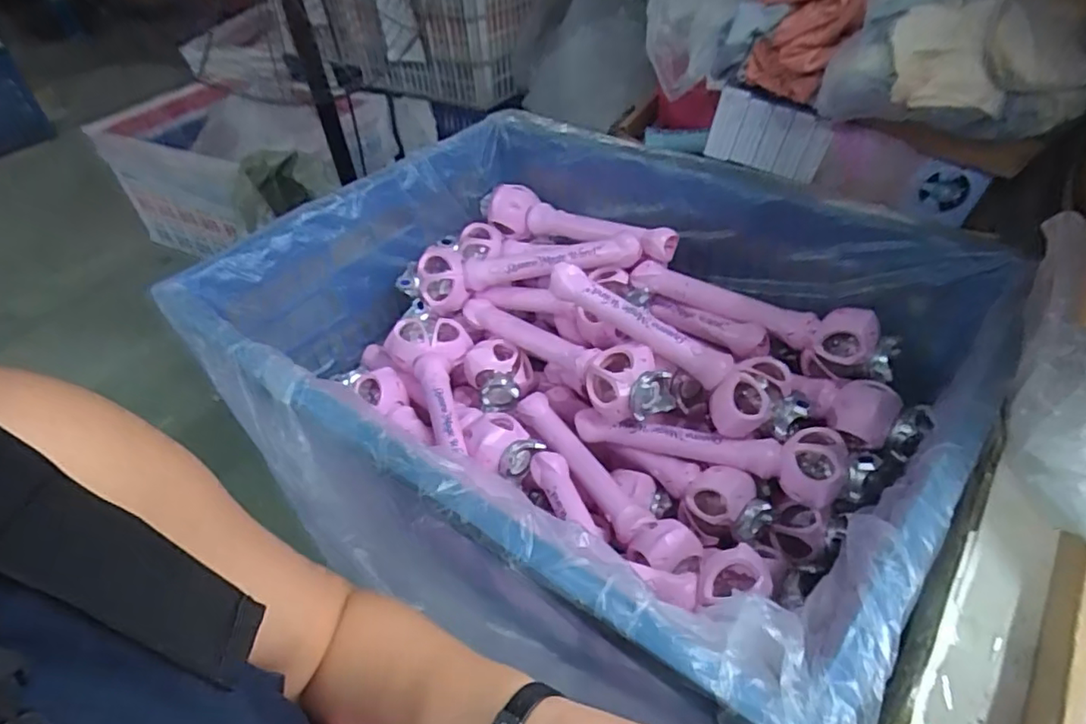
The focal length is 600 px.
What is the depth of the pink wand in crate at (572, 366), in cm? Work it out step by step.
Opposite edges: (466, 303), (631, 387)
True size ≈ 26.2 cm
Size in the image = sqrt((631 - 466)^2 + (387 - 303)^2) = 185 px
Depth = focal length * true size / size in the image = 600 * 26.2 / 185 = 85.0 cm
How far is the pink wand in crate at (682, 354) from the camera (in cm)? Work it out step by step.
Opposite edges: (564, 263), (760, 428)
True size ≈ 32.7 cm
Size in the image = sqrt((760 - 564)^2 + (428 - 263)^2) = 256 px
Depth = focal length * true size / size in the image = 600 * 32.7 / 256 = 76.6 cm
